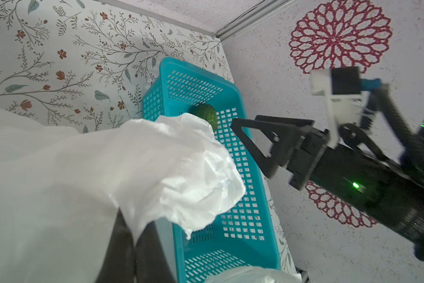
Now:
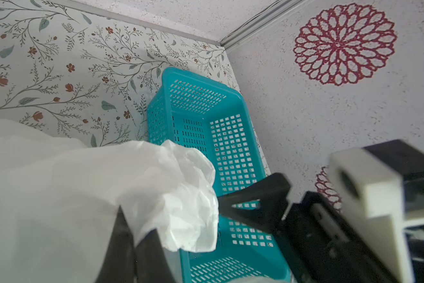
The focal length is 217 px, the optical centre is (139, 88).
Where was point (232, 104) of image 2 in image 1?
[229, 97]
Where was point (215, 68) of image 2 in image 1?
[211, 59]
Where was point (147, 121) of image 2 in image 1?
[142, 112]
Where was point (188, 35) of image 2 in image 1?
[184, 25]
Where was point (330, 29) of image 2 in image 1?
[327, 23]
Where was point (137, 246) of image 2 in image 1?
on the gripper
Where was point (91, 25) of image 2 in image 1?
[85, 10]
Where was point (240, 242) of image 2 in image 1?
[231, 235]
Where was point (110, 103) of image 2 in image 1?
[104, 92]
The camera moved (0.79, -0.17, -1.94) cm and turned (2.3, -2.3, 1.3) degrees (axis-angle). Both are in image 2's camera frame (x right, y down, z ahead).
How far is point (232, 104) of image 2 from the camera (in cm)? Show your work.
Same point in image 1: (229, 97)
Lens distortion: small
With the camera's turn undone = (229, 97) rotated by (-2.3, 2.3, -1.3) degrees = (240, 104)
Parallax in x = 240 - 232 = 8 px, too small to triangulate
Estimated depth ≈ 53.8 cm
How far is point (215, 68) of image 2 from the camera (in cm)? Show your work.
Same point in image 1: (211, 59)
Lens distortion: small
With the camera's turn undone = (211, 59) rotated by (-2.3, 2.3, -1.3) degrees = (220, 66)
Parallax in x = 220 - 215 = 5 px, too small to triangulate
Estimated depth ≈ 69.5 cm
